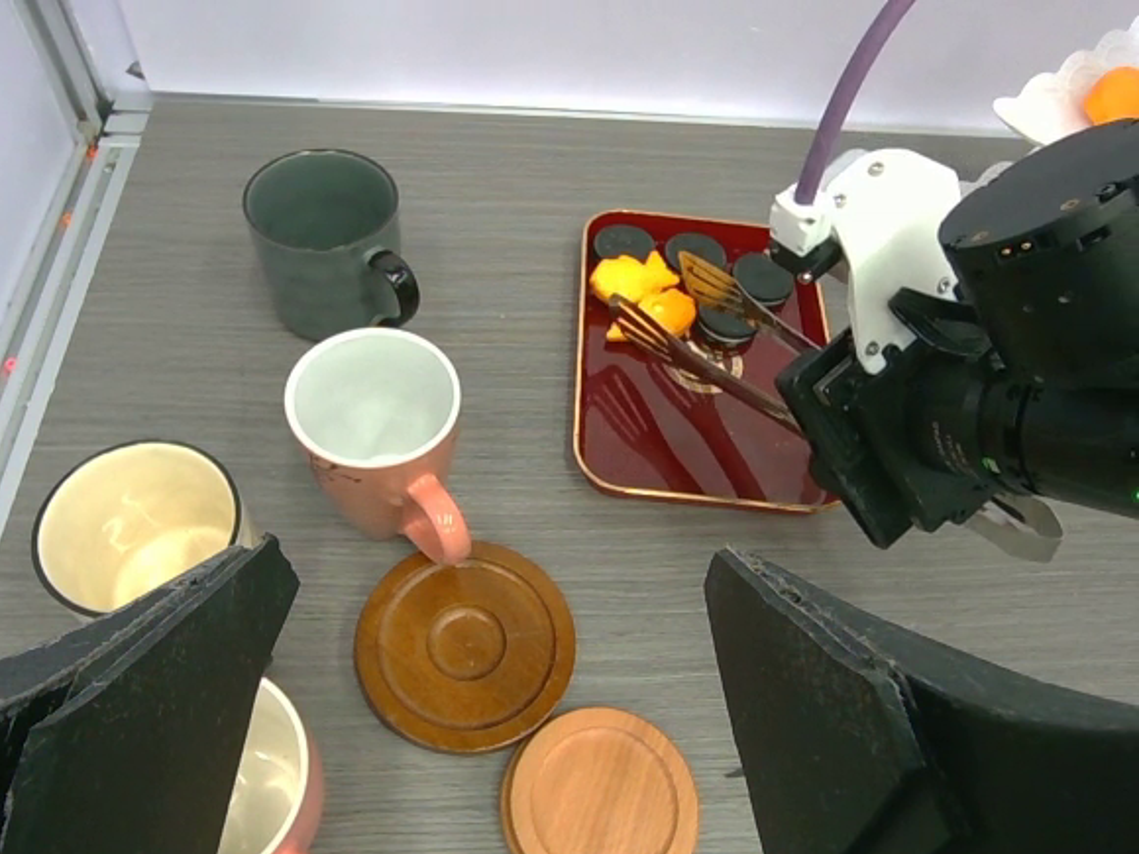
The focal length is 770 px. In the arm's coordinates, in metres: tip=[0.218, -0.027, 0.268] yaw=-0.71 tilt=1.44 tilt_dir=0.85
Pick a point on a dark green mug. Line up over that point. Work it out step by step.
Dark green mug: pixel (321, 207)
Going straight down, the gripper lands at: (469, 803)
Gap right in the picture ≈ -0.104 m
Gap up in the picture ≈ 0.345 m
Picture right, in the arm's axes = (cos(yaw), sin(yaw)) = (cos(-0.71), sin(-0.71)) = (0.758, -0.652)
Picture up, in the arm's axes = (-sin(yaw), cos(yaw)) = (0.652, 0.758)
Move = gap right × picture right + gap up × picture up = -0.104 × (0.758, -0.652) + 0.345 × (0.652, 0.758) = (0.146, 0.329) m
Goal = tip + move = (0.218, -0.027) + (0.146, 0.329) = (0.364, 0.302) m
Length of the move = √(0.146² + 0.329²) = 0.360 m
Already lined up (within 0.02 m)? 0.360 ≥ 0.02, so no
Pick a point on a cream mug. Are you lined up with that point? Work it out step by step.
Cream mug: pixel (142, 511)
Going straight down, the gripper lands at: (469, 803)
Gap right in the picture ≈ -0.165 m
Gap up in the picture ≈ 0.125 m
Picture right, in the arm's axes = (cos(yaw), sin(yaw)) = (cos(-0.71), sin(-0.71)) = (0.758, -0.652)
Picture up, in the arm's axes = (-sin(yaw), cos(yaw)) = (0.652, 0.758)
Move = gap right × picture right + gap up × picture up = -0.165 × (0.758, -0.652) + 0.125 × (0.652, 0.758) = (-0.044, 0.202) m
Goal = tip + move = (0.218, -0.027) + (-0.044, 0.202) = (0.174, 0.175) m
Length of the move = √((-0.044)² + 0.202²) = 0.207 m
Lined up (within 0.02 m)? 0.207 ≥ 0.02, so no
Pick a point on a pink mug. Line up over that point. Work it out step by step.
Pink mug: pixel (374, 397)
Going straight down, the gripper lands at: (469, 803)
Gap right in the picture ≈ -0.056 m
Gap up in the picture ≈ 0.191 m
Picture right, in the arm's axes = (cos(yaw), sin(yaw)) = (cos(-0.71), sin(-0.71)) = (0.758, -0.652)
Picture up, in the arm's axes = (-sin(yaw), cos(yaw)) = (0.652, 0.758)
Move = gap right × picture right + gap up × picture up = -0.056 × (0.758, -0.652) + 0.191 × (0.652, 0.758) = (0.082, 0.181) m
Goal = tip + move = (0.218, -0.027) + (0.082, 0.181) = (0.300, 0.154) m
Length of the move = √(0.082² + 0.181²) = 0.199 m
Already lined up (within 0.02 m)? 0.199 ≥ 0.02, so no
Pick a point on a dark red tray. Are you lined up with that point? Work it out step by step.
Dark red tray: pixel (656, 432)
Going straight down, the gripper lands at: (469, 803)
Gap right in the picture ≈ 0.111 m
Gap up in the picture ≈ 0.216 m
Picture right, in the arm's axes = (cos(yaw), sin(yaw)) = (cos(-0.71), sin(-0.71)) = (0.758, -0.652)
Picture up, in the arm's axes = (-sin(yaw), cos(yaw)) = (0.652, 0.758)
Move = gap right × picture right + gap up × picture up = 0.111 × (0.758, -0.652) + 0.216 × (0.652, 0.758) = (0.225, 0.091) m
Goal = tip + move = (0.218, -0.027) + (0.225, 0.091) = (0.443, 0.064) m
Length of the move = √(0.225² + 0.091²) = 0.243 m
Lined up (within 0.02 m)? 0.243 ≥ 0.02, so no
